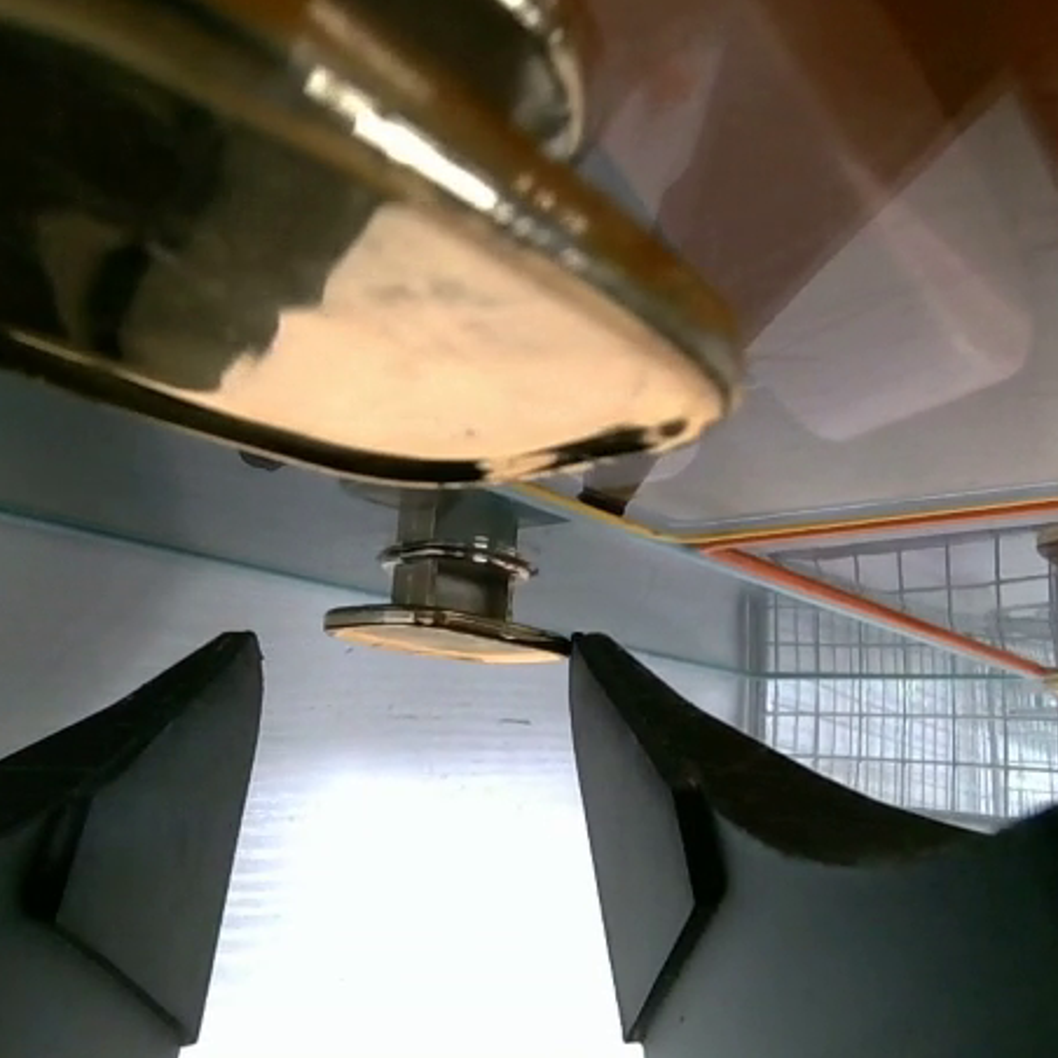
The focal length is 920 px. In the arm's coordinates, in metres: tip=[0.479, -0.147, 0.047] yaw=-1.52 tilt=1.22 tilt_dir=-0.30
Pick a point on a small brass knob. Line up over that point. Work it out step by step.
Small brass knob: at (450, 630)
Going straight down, the gripper lands at: (408, 651)
Error right in the image ≈ -0.006 m (measured in the arm's xy plane; from this camera angle, the point appears right of the landing spot)
Error up in the image ≈ 0.002 m
Image right, in the arm's axes = (cos(yaw), sin(yaw)) = (cos(-1.52), sin(-1.52)) = (0.051, -0.999)
Image up, in the arm's axes = (-sin(yaw), cos(yaw)) = (0.999, 0.051)
Move = error right × image right + error up × image up = -0.006 × (0.051, -0.999) + 0.002 × (0.999, 0.051) = (0.002, 0.006) m
Target = tip + move = (0.479, -0.147) + (0.002, 0.006) = (0.481, -0.141) m
Distance to move = √(0.002² + 0.006²) = 0.006 m
Lined up to begin with (within 0.02 m)? 0.006 < 0.02, so yes
